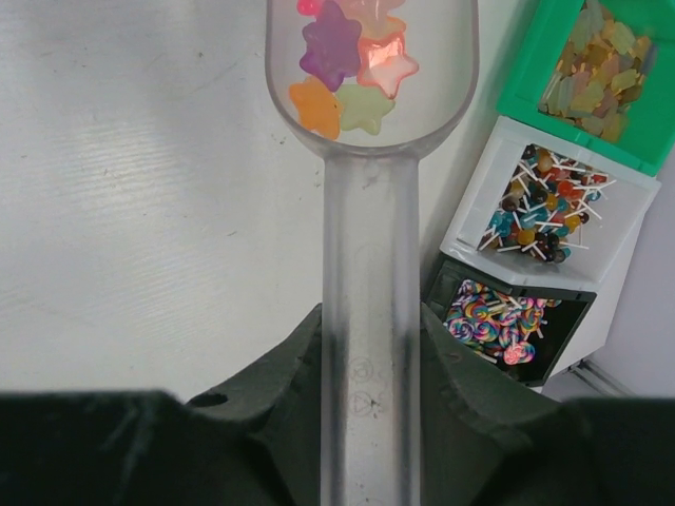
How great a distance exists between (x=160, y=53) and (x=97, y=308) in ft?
0.54

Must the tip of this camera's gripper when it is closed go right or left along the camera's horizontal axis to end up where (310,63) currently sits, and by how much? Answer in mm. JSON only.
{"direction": "left", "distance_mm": 18}

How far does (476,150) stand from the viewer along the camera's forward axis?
1.288 feet

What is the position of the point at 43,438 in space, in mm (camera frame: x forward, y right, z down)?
(34, -21, 13)

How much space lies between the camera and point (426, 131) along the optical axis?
111 millimetres

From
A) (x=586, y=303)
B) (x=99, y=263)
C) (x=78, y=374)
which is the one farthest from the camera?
(x=586, y=303)

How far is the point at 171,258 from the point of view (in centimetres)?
31.4

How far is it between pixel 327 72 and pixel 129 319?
0.27 meters

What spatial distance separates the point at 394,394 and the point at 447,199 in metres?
0.31

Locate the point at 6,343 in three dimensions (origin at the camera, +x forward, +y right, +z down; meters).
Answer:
(0.292, -0.200, 0.055)

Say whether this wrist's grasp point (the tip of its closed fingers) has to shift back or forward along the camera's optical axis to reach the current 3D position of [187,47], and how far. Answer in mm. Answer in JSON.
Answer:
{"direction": "forward", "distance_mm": 115}

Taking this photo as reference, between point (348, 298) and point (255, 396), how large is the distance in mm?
44

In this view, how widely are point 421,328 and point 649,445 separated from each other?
8.4cm

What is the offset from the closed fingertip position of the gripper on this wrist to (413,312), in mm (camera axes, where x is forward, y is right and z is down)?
(-32, 8, -4)

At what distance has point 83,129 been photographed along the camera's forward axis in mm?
260

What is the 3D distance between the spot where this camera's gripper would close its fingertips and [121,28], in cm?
20.9

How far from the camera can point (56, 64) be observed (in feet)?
0.80

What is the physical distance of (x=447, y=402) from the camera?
0.07m

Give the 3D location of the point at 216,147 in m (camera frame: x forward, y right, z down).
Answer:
(0.296, -0.076, -0.067)

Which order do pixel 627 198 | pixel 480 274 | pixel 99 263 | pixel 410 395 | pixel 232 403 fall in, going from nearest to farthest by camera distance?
pixel 232 403 → pixel 410 395 → pixel 99 263 → pixel 480 274 → pixel 627 198

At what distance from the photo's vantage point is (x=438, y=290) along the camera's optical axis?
39.8cm

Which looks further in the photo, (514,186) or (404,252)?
(514,186)

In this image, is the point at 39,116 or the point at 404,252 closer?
the point at 404,252

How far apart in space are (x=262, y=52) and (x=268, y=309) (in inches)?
7.42

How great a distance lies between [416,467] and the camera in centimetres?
11.0

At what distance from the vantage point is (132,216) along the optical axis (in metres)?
0.29

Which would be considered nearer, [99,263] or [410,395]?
[410,395]
